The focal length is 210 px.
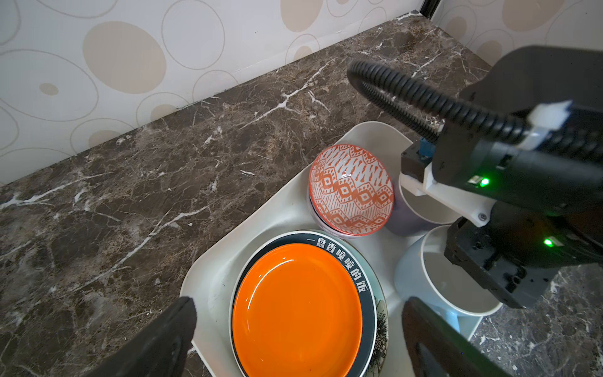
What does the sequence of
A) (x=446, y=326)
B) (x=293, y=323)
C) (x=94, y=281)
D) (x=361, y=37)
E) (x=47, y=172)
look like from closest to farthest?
(x=446, y=326) < (x=293, y=323) < (x=94, y=281) < (x=47, y=172) < (x=361, y=37)

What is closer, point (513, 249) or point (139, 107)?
point (513, 249)

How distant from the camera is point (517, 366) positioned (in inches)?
10.93

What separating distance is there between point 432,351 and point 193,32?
0.47 metres

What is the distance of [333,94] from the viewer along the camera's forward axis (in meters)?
0.46

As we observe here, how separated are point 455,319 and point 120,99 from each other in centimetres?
56.0

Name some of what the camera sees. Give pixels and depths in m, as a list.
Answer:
- orange plate [294,286]: 0.265 m
- lavender mug [404,221]: 0.280 m
- light blue mug [407,271]: 0.248 m
- teal flowered plate [382,323]: 0.271 m
- red-patterned bowl [352,189]: 0.322 m

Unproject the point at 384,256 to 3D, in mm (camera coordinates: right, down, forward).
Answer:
(131, 97, 322)

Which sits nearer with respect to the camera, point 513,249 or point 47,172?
point 513,249

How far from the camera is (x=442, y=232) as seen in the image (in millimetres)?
238

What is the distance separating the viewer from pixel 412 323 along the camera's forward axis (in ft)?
0.29

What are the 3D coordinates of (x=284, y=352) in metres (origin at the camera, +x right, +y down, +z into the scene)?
(-0.017, 0.174, 0.240)

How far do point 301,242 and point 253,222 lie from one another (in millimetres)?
72

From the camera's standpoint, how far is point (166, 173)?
14.41 inches

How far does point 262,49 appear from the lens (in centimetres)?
45.2

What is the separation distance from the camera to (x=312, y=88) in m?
0.46

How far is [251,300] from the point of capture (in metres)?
0.25

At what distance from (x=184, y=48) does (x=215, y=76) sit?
0.243 ft
